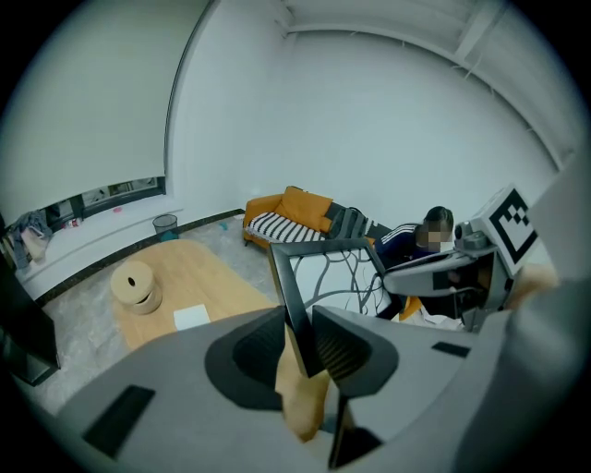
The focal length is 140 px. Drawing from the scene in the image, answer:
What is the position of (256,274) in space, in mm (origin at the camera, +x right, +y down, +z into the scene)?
(-337, 322, 1167)

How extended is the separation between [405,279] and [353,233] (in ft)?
3.920

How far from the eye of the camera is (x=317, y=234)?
1.274 m

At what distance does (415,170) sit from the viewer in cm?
98.9

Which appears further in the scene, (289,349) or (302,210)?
(302,210)

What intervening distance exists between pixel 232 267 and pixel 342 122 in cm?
173.1

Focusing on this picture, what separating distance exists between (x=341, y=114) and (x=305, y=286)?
1639mm

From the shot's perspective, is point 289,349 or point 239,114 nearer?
point 289,349

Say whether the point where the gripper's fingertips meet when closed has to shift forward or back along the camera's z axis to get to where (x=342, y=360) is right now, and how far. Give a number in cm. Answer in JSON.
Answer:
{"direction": "back", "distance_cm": 4.0}

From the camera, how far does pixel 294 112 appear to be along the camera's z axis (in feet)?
4.040

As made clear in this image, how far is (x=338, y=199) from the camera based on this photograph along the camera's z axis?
1.431 metres

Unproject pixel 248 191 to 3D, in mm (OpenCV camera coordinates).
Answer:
(-659, -665, 1879)

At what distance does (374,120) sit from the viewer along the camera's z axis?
96.9 cm

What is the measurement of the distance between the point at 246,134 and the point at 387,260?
1.917 metres

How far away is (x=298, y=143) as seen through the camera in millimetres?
1371

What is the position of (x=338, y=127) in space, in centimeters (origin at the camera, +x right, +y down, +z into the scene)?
(43.1, -110.2, 112.7)

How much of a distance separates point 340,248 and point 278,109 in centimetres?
190.5

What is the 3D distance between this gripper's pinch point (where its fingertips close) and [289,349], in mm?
406

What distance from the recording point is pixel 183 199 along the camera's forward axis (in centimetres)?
114.2

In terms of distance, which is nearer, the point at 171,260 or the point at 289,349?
the point at 289,349

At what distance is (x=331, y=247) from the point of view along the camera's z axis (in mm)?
145

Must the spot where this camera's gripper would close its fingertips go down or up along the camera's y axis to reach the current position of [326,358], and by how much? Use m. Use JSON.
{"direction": "down", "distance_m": 0.040}

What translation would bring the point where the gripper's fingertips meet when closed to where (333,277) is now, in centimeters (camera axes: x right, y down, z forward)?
(3.1, -1.4, 2.3)

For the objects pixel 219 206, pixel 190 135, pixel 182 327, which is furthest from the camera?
pixel 219 206

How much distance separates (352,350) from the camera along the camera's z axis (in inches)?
2.48

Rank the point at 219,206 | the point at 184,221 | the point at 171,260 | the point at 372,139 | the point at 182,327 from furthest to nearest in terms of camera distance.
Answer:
the point at 219,206, the point at 184,221, the point at 372,139, the point at 171,260, the point at 182,327

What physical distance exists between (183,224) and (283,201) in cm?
112.4
